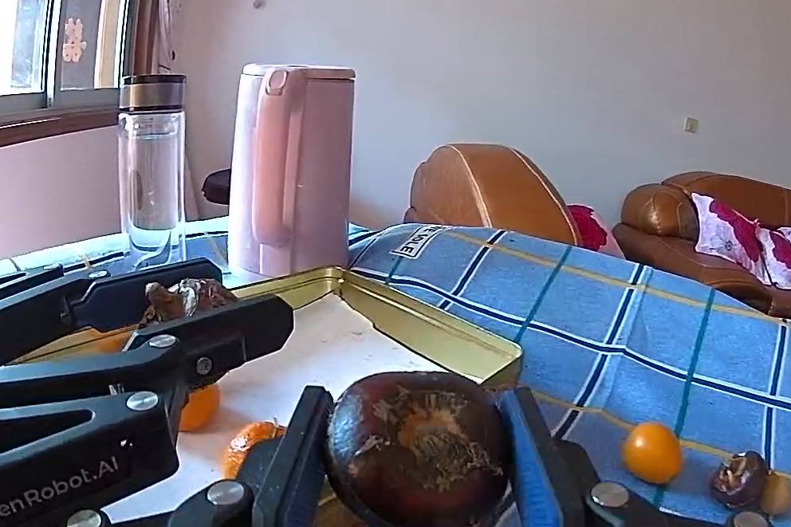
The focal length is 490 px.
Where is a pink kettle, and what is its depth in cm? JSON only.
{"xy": [294, 121], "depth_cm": 41.8}
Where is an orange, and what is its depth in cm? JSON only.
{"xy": [653, 453], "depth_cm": 25.3}
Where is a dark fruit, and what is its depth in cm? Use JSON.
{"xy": [418, 446], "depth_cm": 9.6}
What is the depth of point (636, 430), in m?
0.269
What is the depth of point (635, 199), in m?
2.520
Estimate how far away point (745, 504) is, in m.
0.220
